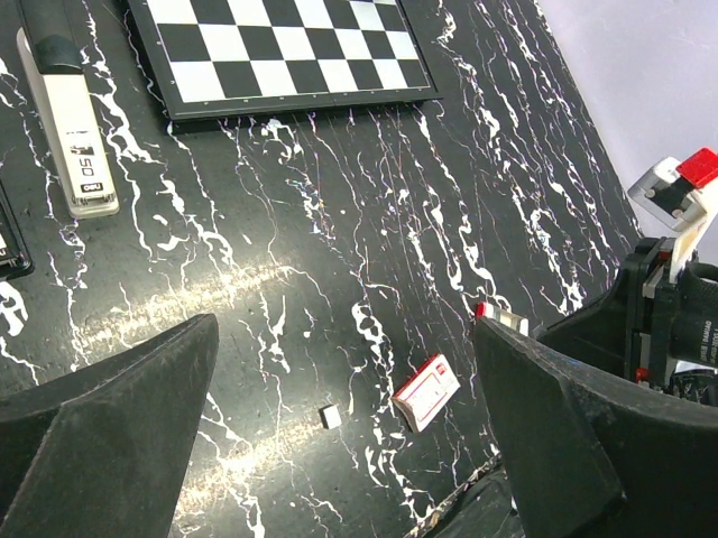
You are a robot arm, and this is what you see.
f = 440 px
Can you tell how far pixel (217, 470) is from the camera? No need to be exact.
13 in.
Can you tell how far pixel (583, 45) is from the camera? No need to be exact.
29 in.
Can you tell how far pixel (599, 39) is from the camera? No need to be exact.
28 in.
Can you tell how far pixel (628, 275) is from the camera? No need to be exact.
12 in.
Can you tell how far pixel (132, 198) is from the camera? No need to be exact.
13 in.
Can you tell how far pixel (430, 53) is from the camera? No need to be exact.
22 in.
